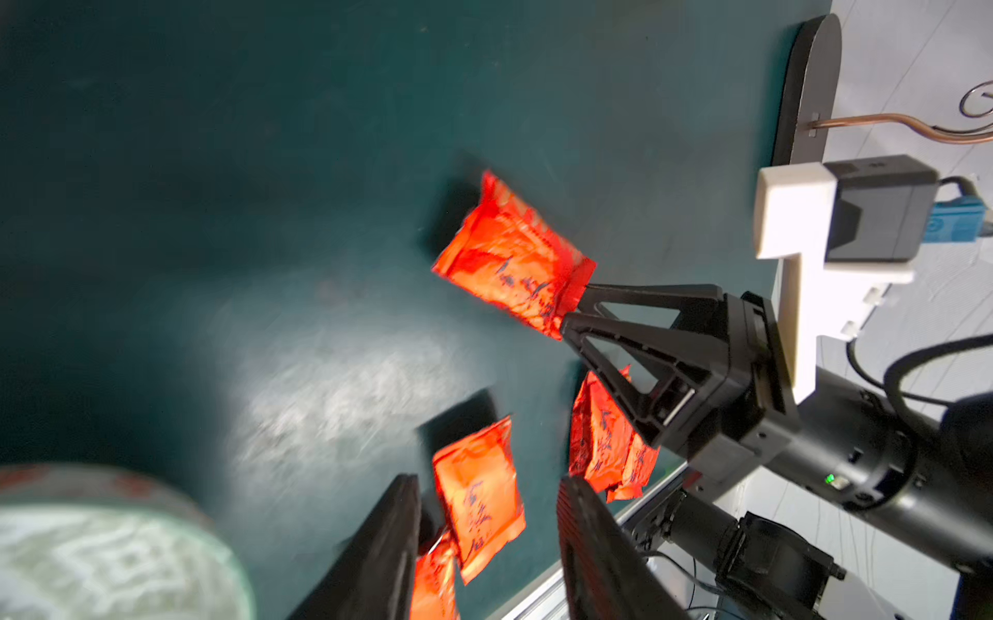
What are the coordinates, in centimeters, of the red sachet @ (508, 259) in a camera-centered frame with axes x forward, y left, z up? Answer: [17.6, -0.9, 1.9]
